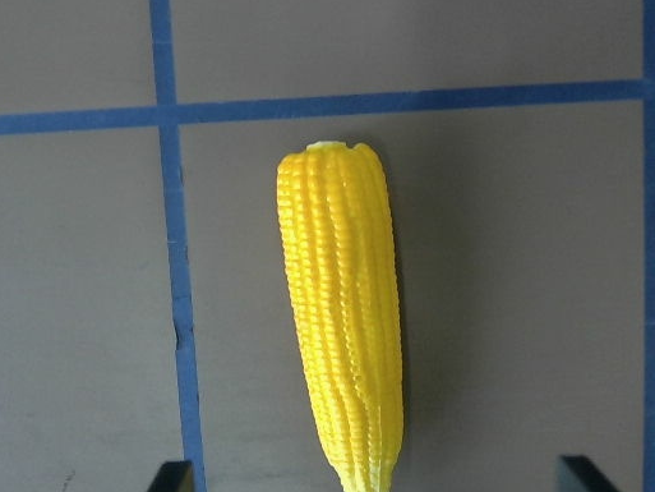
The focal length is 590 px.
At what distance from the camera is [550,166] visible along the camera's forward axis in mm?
291

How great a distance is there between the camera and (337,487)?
310 millimetres

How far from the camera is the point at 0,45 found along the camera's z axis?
11.27 inches

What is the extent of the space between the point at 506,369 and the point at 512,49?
15.9cm

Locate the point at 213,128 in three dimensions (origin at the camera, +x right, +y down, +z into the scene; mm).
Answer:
(-56, -57, 290)

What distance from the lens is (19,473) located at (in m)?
0.310

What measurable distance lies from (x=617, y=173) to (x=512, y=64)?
0.244 feet

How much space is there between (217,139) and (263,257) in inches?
2.45

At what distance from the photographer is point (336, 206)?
9.77 inches

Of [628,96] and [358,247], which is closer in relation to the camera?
[358,247]

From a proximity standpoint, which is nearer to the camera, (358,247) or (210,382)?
(358,247)

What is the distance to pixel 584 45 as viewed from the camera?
0.934ft

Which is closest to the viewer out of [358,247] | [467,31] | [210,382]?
[358,247]

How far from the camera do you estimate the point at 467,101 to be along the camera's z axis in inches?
11.33

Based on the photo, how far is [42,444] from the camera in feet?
1.011

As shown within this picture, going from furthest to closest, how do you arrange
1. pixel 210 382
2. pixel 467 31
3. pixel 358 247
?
pixel 210 382 → pixel 467 31 → pixel 358 247

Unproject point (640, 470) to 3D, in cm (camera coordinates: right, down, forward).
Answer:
(16.4, 11.8, 30.7)

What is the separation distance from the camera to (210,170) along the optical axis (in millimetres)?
292

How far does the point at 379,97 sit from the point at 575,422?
0.194m

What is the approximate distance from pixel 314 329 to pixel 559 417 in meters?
0.144

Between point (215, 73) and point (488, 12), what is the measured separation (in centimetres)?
13.4

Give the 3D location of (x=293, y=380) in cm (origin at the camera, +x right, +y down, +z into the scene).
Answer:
(-1.8, 7.0, 30.5)
